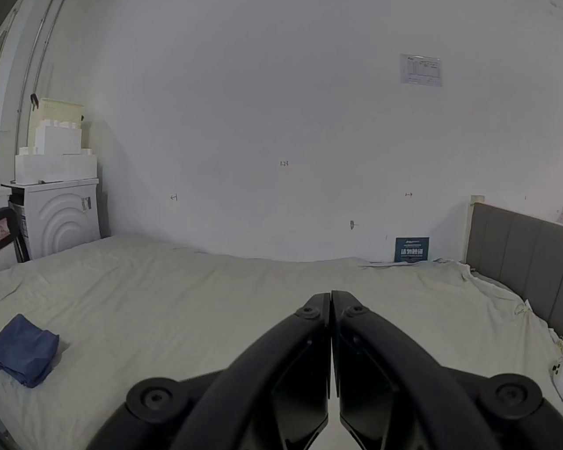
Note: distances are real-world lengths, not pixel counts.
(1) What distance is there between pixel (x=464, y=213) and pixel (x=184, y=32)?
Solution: 1.899 m
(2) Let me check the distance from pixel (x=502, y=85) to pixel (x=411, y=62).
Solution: 0.556 m
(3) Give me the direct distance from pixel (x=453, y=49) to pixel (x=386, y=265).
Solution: 1.177 m
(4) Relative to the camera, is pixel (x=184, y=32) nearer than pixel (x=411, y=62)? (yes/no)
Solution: no
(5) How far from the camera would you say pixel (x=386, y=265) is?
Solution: 1.059 m
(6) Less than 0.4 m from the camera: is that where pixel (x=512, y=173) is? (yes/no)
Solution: no
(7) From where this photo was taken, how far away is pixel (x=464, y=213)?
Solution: 1.027 m
